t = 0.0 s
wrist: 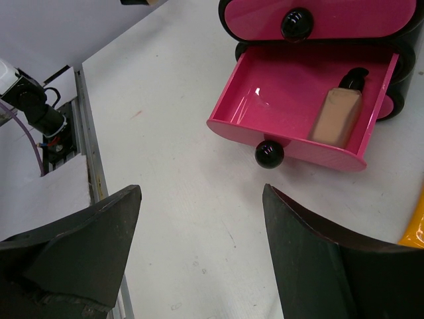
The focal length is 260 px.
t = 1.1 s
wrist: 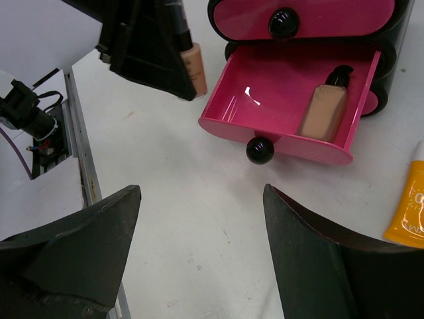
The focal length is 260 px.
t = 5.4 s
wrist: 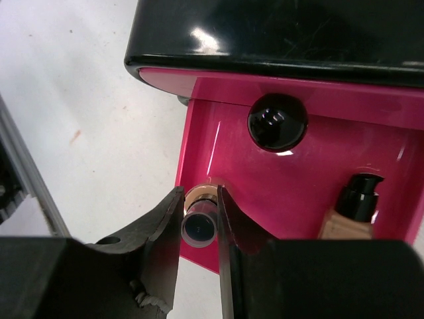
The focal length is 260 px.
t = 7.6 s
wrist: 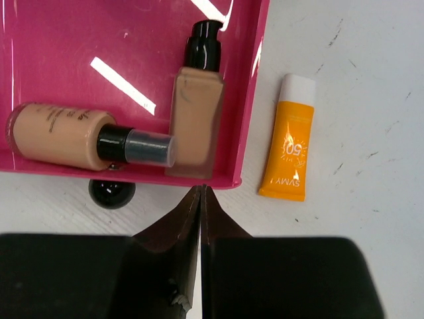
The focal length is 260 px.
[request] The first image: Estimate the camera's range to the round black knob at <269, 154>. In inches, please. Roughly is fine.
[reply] about 10 inches
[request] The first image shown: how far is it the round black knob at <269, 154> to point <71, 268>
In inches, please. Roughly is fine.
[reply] about 8 inches
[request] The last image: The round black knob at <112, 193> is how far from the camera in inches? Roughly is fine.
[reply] about 7 inches
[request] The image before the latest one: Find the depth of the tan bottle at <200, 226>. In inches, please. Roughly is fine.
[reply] about 6 inches
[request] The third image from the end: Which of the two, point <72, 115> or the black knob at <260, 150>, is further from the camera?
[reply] point <72, 115>
